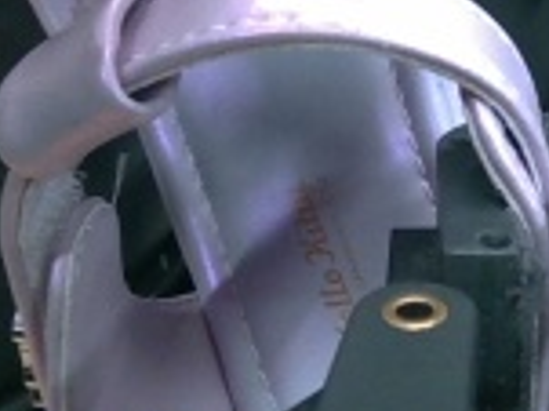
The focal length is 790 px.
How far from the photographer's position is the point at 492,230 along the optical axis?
0.08m

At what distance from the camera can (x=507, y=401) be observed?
79 millimetres

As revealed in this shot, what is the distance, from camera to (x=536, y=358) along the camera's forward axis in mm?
85

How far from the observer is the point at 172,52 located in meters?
0.08

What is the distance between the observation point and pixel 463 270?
0.256 ft

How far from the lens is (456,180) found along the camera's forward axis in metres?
0.09

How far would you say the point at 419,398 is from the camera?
61 millimetres

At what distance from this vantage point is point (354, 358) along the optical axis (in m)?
0.07
